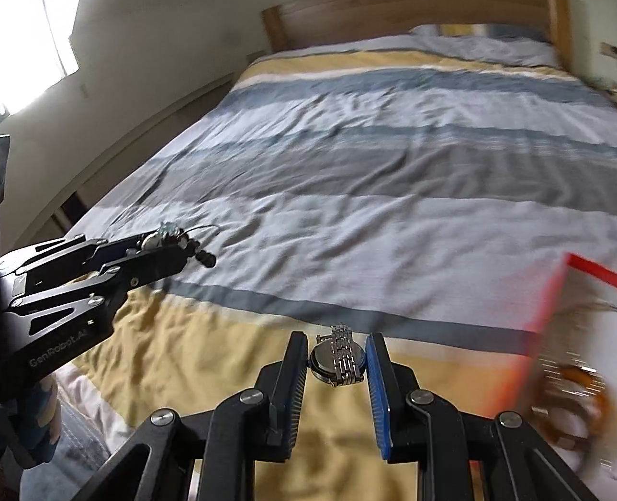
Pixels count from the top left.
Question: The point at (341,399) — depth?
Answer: Around 21 cm.

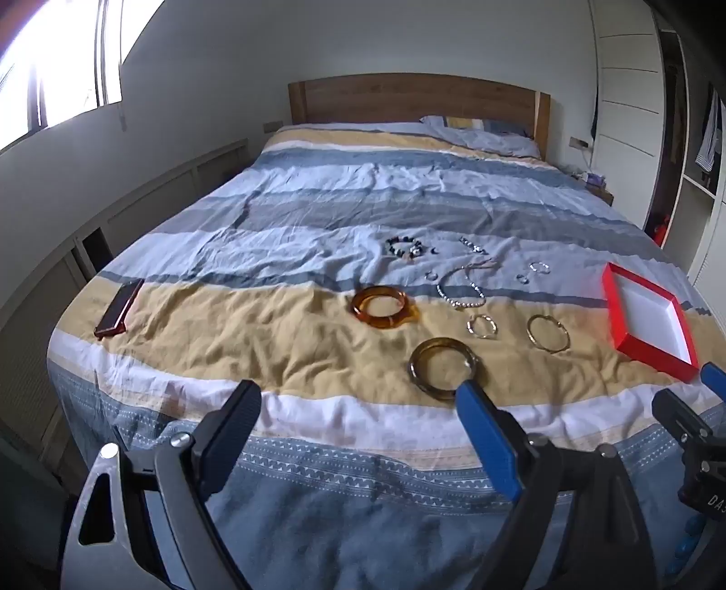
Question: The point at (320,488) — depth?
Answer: Around 18 cm.

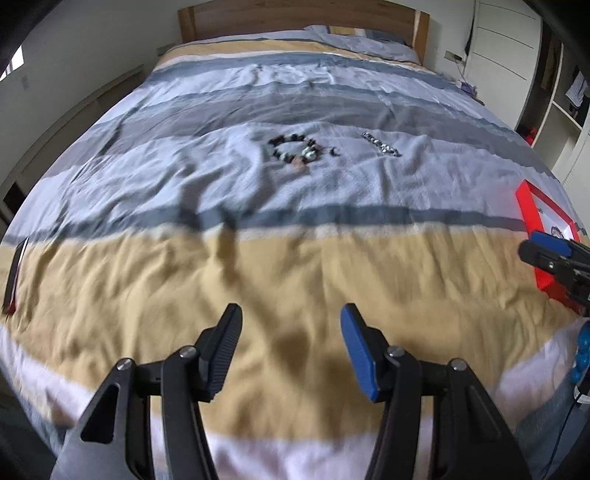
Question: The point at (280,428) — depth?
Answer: Around 11 cm.

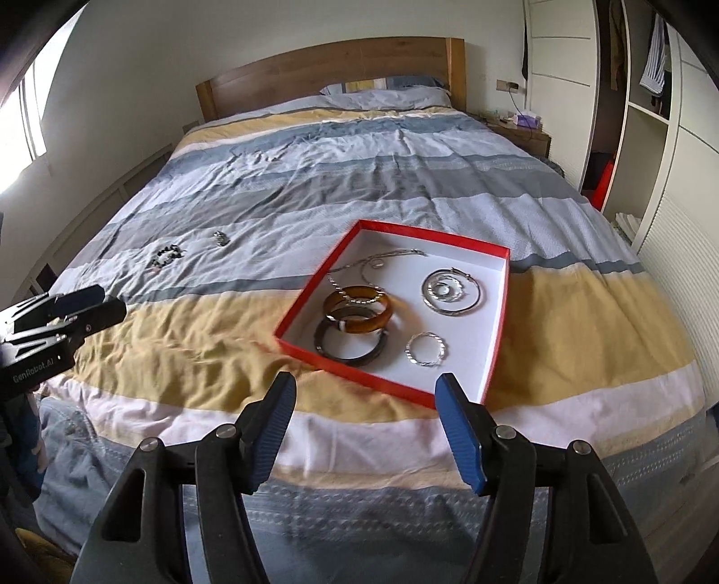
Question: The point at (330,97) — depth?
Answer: Around 123 cm.

